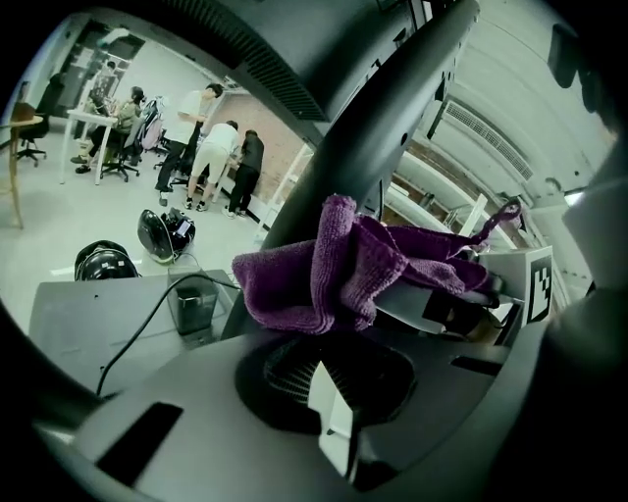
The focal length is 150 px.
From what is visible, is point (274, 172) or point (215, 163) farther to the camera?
point (274, 172)

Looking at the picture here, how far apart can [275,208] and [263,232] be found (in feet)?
1.29

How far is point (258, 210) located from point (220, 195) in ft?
3.16

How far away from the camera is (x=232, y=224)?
1.95m

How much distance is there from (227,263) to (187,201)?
3.810ft

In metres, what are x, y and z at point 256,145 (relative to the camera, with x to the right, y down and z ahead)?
(-0.893, -1.512, 1.853)

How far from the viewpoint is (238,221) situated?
2.16 metres

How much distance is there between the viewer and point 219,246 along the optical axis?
1.38m

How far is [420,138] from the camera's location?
161.4 centimetres

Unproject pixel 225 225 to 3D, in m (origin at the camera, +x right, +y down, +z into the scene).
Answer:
(-1.223, -0.288, 1.785)

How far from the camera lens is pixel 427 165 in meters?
1.17

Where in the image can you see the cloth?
[338, 264]

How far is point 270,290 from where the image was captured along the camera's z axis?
91mm

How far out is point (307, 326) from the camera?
8.1cm

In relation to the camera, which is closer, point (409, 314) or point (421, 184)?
point (409, 314)

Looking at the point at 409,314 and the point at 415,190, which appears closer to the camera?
the point at 409,314

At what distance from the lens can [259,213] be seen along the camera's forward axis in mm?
2558

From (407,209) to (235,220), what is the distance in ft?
7.75
